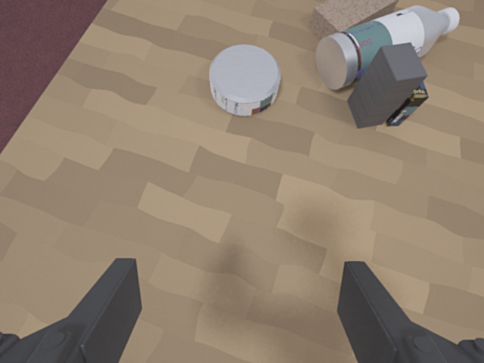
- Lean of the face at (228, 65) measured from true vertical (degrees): 90 deg
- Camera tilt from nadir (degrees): 20 deg
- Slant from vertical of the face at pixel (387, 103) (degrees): 0 deg
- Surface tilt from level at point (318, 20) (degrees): 90 deg
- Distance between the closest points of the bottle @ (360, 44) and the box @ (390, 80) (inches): 0.3 inches
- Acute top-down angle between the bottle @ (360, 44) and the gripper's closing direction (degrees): 26 deg
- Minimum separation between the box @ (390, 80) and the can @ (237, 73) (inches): 3.6 inches
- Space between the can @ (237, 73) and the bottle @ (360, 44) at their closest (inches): 2.3 inches
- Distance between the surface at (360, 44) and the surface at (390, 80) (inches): 2.8 inches
